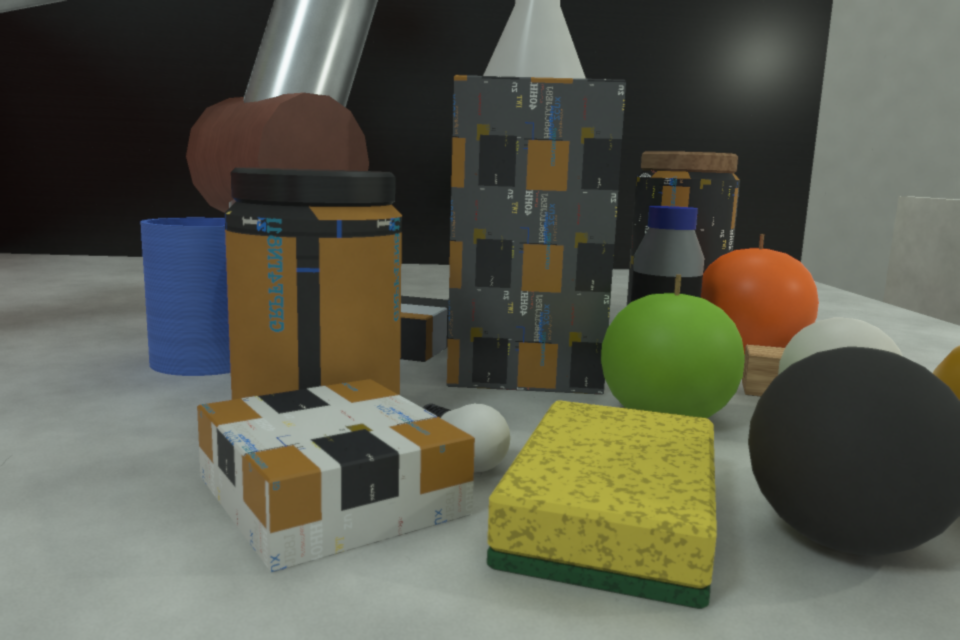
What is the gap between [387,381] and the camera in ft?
1.122

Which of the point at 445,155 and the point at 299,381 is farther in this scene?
the point at 445,155

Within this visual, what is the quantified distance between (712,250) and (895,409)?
0.365 m

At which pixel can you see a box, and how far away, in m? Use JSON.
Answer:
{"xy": [332, 469], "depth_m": 0.227}

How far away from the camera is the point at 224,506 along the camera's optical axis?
0.260m

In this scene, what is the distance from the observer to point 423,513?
0.250 metres

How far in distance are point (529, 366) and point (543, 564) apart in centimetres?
19.4

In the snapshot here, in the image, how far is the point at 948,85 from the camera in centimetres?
353.4

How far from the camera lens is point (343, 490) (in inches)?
9.07

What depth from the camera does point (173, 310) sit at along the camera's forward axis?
0.413 metres

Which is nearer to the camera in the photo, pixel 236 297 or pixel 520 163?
pixel 236 297

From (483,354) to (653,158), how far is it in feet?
0.842

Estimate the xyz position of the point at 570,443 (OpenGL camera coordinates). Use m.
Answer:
(0.033, -0.045, -0.268)

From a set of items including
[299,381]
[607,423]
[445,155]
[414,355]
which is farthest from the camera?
[445,155]

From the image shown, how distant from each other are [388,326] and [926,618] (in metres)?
0.228

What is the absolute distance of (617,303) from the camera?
0.699m

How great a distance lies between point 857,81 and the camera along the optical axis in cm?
346.8

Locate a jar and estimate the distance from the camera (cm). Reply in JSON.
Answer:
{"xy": [312, 279], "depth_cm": 30.9}

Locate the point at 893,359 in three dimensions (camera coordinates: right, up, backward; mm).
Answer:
(131, -13, -232)
